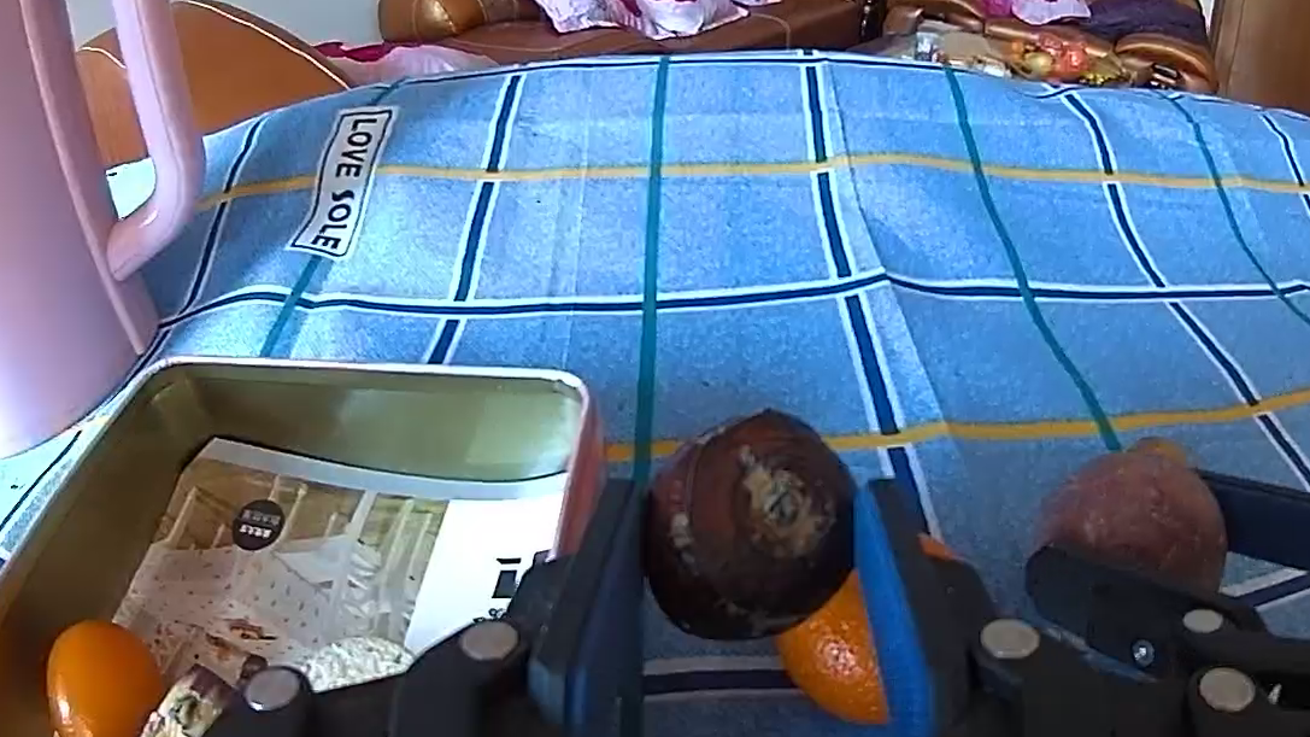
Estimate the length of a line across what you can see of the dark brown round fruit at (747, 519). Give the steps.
Real span ≈ 3.8 cm
Opposite edges: (747, 415), (747, 639)
Span in pixels = 639 - 415 = 224 px
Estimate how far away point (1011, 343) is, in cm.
26.4
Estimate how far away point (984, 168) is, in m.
0.345
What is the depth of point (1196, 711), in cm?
6.1
